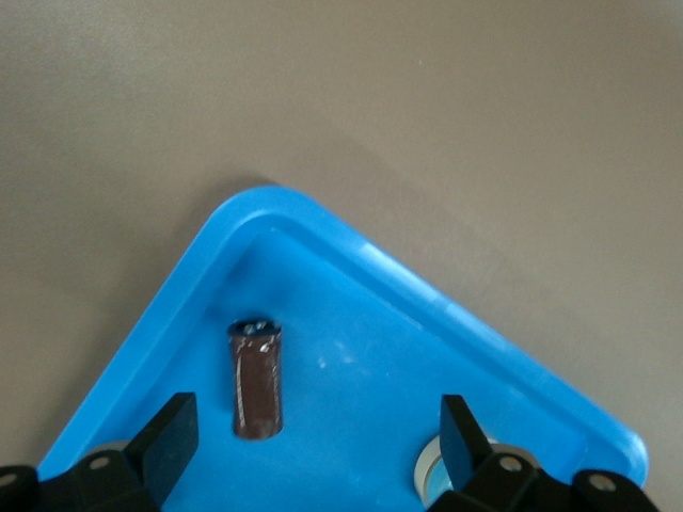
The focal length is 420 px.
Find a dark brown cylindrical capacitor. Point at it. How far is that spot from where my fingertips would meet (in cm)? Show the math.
Where the fingertips would meet: pixel (318, 416), depth ≈ 16.4 cm
Dark brown cylindrical capacitor: pixel (254, 338), depth ≈ 21.5 cm
Forward = object depth - fingertip depth = 21.5 - 16.4 = 5.1 cm
Right of the fingertips ≈ -3.7 cm
Down from the fingertips ≈ -2.2 cm
Distance = sqrt(forward^2 + right^2 + down^2) = sqrt(5.1^2 + (-3.7)^2 + (-2.2)^2) = 6.7 cm
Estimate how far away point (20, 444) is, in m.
0.23
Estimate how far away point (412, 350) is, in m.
0.26
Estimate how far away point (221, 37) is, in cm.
21.3
